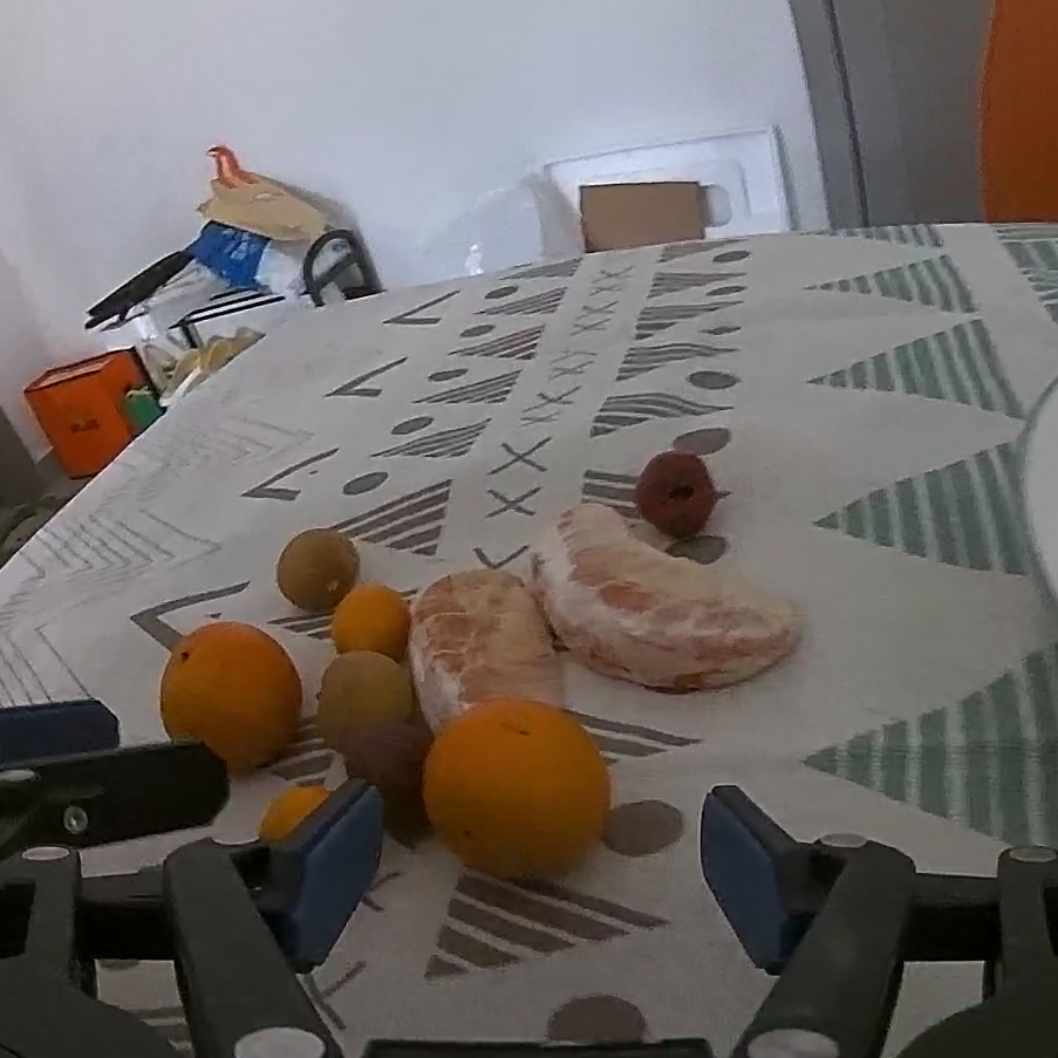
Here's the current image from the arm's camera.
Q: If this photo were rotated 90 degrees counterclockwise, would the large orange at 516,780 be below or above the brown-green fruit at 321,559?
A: above
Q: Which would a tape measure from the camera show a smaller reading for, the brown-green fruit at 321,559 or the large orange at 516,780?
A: the large orange
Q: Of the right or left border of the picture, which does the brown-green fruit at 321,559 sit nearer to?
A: left
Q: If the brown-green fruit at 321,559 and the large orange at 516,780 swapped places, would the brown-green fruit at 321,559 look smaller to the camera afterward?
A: no
